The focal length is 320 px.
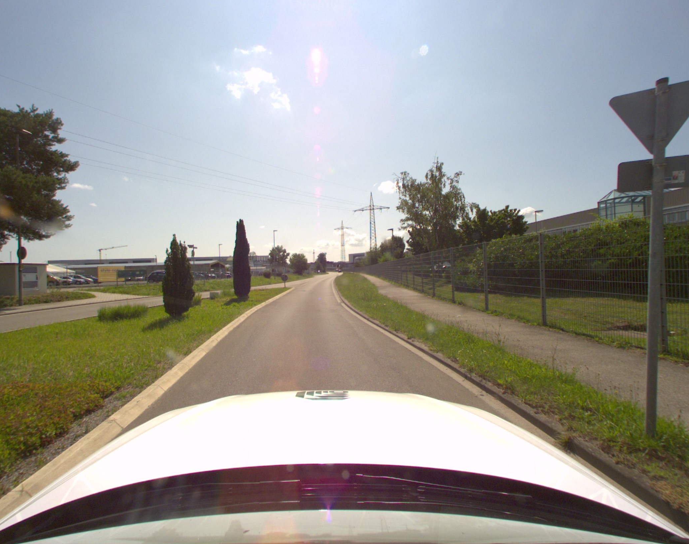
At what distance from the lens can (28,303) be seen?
47.8ft

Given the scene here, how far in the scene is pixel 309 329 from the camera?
8.49m

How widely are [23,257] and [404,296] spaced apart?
1834cm

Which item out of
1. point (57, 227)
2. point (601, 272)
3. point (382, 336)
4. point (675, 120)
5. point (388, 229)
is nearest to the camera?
point (675, 120)

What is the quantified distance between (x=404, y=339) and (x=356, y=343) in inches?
39.9

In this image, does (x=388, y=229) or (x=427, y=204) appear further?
(x=388, y=229)

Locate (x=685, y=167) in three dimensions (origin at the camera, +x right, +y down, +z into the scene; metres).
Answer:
(2.49, -0.76, 2.58)

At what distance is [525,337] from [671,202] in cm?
5407

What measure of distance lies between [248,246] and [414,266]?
32.2 feet

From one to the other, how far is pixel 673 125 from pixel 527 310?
7853 millimetres

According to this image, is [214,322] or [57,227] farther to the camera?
[57,227]

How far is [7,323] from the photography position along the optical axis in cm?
991

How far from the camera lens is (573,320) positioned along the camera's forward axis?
8.13 metres

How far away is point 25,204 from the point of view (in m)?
13.3

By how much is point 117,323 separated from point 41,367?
17.6 feet

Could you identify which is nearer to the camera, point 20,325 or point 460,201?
point 20,325

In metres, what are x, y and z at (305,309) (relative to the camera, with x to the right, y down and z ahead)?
(-1.60, 1.49, 12.82)

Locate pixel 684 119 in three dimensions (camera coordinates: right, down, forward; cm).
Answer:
(242, -108, 251)

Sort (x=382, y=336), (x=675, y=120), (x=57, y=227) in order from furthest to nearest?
(x=57, y=227)
(x=382, y=336)
(x=675, y=120)

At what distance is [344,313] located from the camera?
11629mm

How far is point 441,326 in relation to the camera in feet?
23.5

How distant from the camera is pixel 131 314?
9.89m

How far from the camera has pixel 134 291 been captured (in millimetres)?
21169
